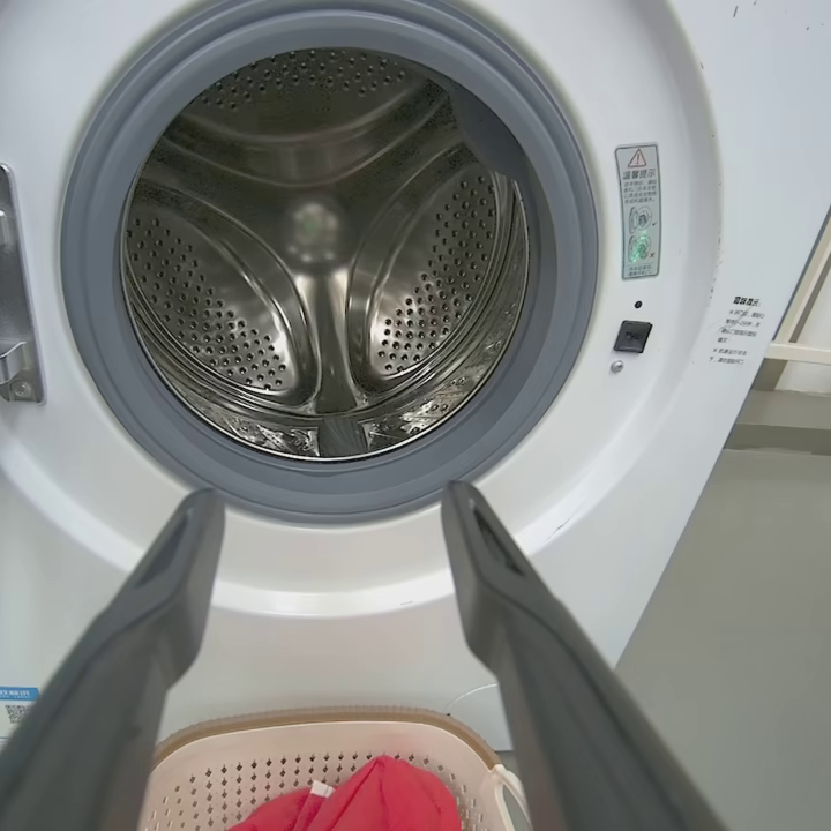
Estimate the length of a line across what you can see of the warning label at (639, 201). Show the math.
Actual size ≈ 8.2 cm
Opposite edges: (636, 146), (644, 277)
Size in the image = √((644 − 636)² + (277 − 146)²) = 131 px
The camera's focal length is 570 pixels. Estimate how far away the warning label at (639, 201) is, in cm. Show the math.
Depth = focal length × actual size / size in the image = 570 × 8.2 / 131 = 35.7 cm
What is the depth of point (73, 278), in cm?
32.8
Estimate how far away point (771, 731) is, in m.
0.635
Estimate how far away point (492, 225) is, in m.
0.682
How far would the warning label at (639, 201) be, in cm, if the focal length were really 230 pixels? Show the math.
Depth = focal length × actual size / size in the image = 230 × 8.2 / 131 = 14.4 cm
